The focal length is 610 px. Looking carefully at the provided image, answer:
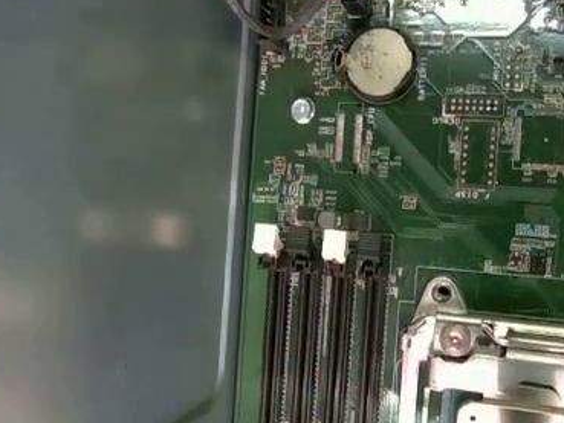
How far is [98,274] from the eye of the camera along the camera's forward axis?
0.127 m

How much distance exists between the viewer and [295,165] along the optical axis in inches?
7.38

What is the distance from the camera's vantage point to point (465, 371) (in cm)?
16.3

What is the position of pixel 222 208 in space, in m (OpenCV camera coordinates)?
(-0.017, -0.001, 0.182)

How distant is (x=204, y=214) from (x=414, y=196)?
0.061 m

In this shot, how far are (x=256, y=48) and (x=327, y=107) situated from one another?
0.099ft

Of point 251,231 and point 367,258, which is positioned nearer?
point 367,258

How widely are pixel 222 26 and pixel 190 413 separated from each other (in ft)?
0.359

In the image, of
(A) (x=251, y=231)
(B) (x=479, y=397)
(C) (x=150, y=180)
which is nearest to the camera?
(C) (x=150, y=180)

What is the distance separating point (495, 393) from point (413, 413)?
2.5 centimetres

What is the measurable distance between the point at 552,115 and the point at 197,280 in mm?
109

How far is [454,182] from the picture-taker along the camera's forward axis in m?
0.172

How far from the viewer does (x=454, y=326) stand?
166 mm

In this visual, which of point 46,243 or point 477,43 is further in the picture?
point 477,43

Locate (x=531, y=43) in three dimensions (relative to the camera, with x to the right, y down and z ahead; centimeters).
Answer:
(7.0, -4.7, 16.6)

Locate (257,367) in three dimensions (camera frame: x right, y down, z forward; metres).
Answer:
(-0.007, 0.049, 0.190)

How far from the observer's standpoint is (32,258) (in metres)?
0.109

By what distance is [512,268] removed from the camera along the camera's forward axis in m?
0.167

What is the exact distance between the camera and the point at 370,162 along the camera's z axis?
18.0 cm

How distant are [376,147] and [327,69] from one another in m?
0.029

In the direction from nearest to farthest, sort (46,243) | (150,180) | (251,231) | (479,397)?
(46,243), (150,180), (479,397), (251,231)

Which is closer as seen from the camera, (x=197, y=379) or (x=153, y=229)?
(x=153, y=229)

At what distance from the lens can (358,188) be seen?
0.181 m
